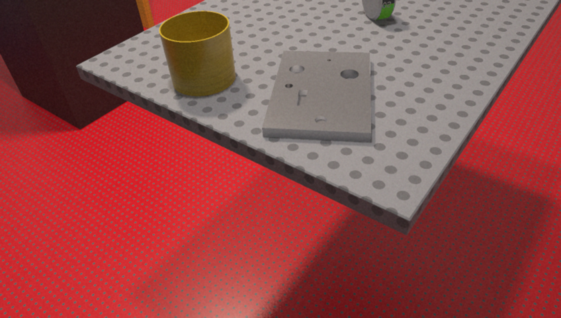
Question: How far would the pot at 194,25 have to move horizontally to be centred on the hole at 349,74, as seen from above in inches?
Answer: 9.5 inches

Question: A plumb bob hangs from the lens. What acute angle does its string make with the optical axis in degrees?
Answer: 48 deg

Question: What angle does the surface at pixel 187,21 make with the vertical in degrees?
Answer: 0 deg

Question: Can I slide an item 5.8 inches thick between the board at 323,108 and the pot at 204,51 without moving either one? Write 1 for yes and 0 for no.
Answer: 0

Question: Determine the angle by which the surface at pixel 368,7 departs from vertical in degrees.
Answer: 0 deg

